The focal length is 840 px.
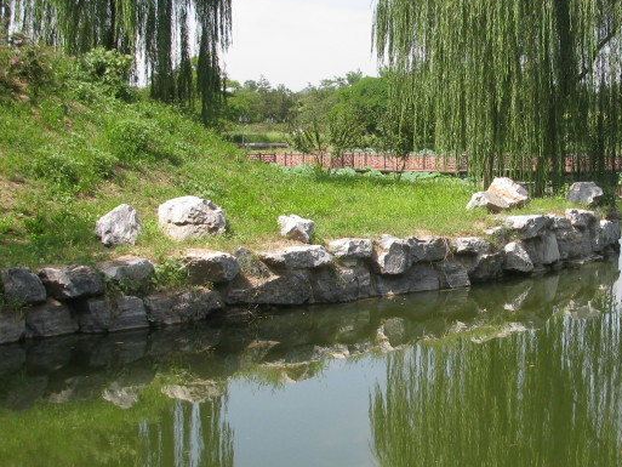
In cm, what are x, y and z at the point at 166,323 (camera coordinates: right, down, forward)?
(-118, 74, 714)

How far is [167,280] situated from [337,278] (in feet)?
5.86

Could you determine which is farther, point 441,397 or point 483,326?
point 483,326

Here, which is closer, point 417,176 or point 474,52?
point 474,52

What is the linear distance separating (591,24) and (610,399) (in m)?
7.21

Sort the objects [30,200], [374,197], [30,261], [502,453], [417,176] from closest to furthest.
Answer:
[502,453]
[30,261]
[30,200]
[374,197]
[417,176]

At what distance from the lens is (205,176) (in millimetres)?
10098

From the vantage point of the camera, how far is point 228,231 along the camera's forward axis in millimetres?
8113

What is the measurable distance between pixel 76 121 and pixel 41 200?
2279 millimetres

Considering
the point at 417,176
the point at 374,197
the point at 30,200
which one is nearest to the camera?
the point at 30,200

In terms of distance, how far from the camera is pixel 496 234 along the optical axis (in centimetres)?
966

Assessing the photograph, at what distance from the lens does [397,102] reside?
15.2 m

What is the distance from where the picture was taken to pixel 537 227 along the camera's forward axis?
9977 millimetres

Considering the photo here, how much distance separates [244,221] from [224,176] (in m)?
1.88

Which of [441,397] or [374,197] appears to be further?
[374,197]

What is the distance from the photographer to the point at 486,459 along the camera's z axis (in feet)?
14.2

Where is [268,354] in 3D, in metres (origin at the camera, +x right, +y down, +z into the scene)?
(-0.32, 0.93, 6.51)

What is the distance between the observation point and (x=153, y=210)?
8.79 m

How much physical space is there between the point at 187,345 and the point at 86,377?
105 cm

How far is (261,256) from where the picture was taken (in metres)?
7.82

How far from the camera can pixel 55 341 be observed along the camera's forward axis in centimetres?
666

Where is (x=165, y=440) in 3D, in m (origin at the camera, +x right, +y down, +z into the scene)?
(-0.78, 1.13, 4.68)

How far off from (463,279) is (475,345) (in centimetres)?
250
